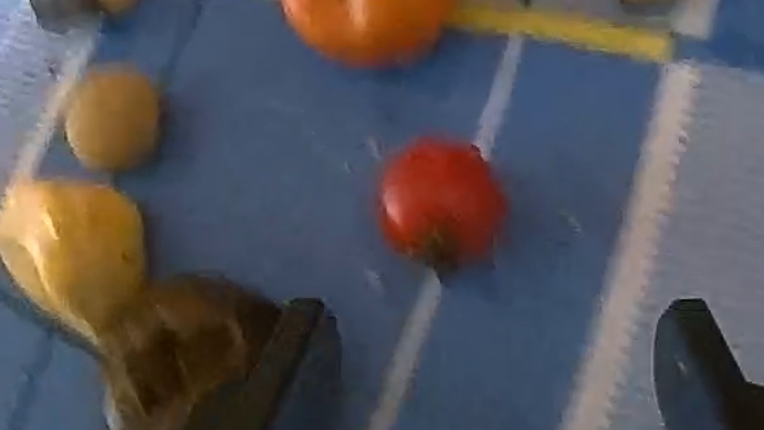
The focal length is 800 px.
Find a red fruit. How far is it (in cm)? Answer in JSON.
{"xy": [440, 203], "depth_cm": 15.4}
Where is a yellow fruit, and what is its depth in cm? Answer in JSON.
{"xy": [73, 250], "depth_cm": 16.1}
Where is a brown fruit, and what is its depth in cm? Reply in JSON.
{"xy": [179, 345], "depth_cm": 14.9}
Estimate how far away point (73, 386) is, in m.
0.17
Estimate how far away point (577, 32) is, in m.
0.18
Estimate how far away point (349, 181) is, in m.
0.18
